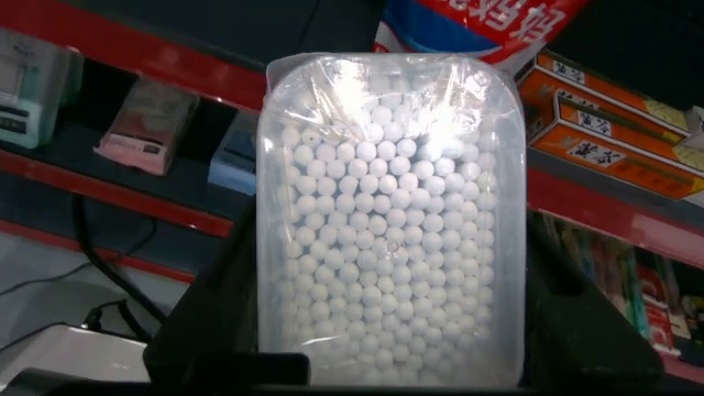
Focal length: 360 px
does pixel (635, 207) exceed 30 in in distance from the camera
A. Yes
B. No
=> B
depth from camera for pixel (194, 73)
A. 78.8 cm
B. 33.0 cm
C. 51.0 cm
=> B
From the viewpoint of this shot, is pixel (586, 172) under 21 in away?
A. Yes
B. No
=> A
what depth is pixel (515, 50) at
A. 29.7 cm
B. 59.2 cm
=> A
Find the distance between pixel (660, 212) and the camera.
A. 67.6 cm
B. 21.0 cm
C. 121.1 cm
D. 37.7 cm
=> D
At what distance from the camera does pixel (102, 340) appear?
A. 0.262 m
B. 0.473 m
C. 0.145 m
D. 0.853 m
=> D
